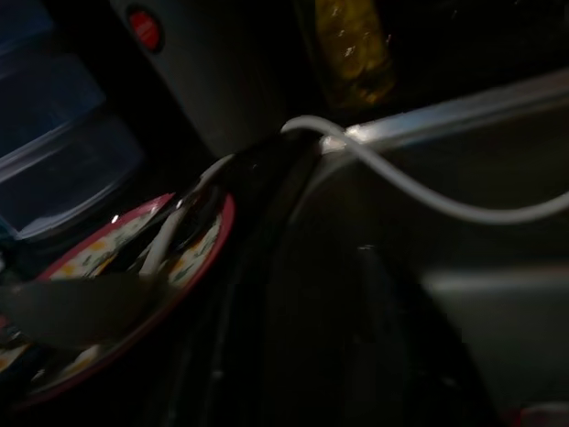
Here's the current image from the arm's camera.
pixel x=211, y=49 camera range (inches) ... 14.5
line length pixel x=474, y=94 to pixel x=306, y=21 (inches) ... 7.4
measured depth of pixel x=49, y=315 (inches) ... 7.3
